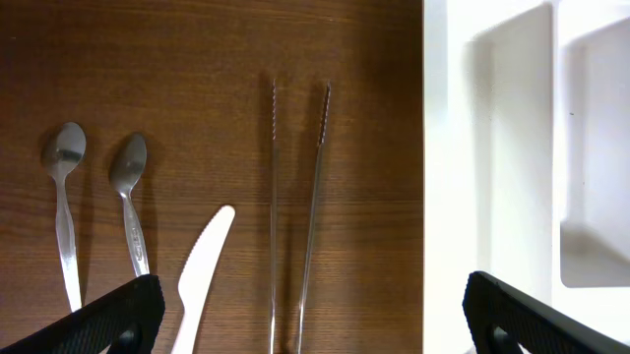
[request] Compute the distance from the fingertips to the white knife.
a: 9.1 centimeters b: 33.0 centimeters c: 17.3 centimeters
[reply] c
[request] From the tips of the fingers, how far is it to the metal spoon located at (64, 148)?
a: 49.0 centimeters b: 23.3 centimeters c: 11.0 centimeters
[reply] b
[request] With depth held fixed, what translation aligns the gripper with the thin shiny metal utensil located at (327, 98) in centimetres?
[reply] 0.9 centimeters to the right, then 1.8 centimeters up.
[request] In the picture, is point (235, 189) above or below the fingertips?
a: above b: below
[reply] a
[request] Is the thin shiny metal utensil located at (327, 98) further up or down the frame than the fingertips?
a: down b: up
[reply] b
